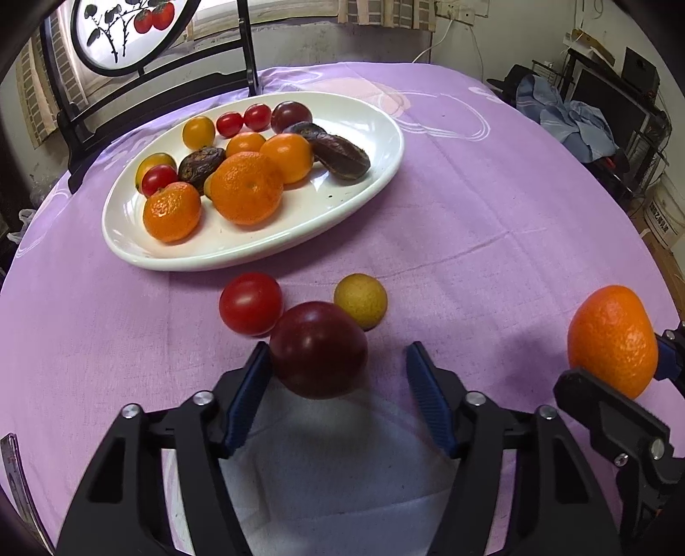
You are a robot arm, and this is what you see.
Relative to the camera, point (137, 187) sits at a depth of 16.2 cm.
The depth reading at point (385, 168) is 15.4 cm.
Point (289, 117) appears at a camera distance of 19.9 cm.
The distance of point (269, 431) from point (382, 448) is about 5.2 cm.
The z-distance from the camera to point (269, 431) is 10.3 cm.
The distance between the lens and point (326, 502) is 8.5 cm.
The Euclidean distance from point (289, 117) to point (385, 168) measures 11.3 cm.
